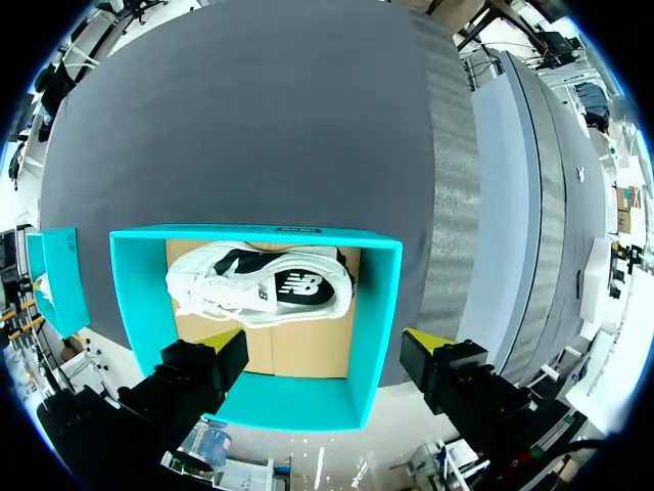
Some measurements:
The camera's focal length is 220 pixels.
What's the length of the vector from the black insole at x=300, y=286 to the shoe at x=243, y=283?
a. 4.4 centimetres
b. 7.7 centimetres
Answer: b.
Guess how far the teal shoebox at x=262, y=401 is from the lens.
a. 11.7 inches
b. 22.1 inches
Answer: a.
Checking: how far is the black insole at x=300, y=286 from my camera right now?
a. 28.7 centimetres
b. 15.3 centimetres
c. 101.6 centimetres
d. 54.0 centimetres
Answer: a.
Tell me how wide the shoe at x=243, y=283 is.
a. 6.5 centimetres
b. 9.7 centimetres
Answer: b.
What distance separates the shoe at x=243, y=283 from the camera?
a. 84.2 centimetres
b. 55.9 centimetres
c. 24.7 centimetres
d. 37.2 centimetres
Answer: c.
